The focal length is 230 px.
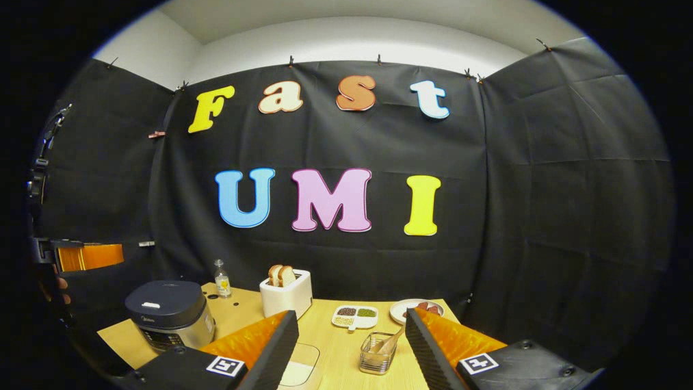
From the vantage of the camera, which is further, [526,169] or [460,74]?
[460,74]

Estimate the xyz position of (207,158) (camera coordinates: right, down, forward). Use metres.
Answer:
(-0.690, -0.223, 0.924)

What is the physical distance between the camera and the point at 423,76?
42.13 inches

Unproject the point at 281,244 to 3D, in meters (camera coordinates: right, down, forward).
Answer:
(-0.300, 0.254, 0.955)

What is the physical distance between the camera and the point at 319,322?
631 mm

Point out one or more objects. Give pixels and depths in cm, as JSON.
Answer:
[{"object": "wooden spoon", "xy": [388, 341], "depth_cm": 38.3}]

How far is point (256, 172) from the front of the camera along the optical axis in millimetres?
977

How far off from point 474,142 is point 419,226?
2.043ft

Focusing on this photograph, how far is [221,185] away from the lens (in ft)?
3.078

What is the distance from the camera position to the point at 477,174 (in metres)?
1.015

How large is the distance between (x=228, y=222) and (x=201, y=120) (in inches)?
25.21

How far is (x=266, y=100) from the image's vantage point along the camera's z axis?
1.003 m

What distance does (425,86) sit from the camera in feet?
3.482

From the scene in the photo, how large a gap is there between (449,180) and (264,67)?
4.069 feet

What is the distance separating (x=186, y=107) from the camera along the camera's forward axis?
35.03 inches

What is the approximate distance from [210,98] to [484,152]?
156.2cm

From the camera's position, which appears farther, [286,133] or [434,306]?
[286,133]

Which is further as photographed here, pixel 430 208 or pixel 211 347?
pixel 430 208
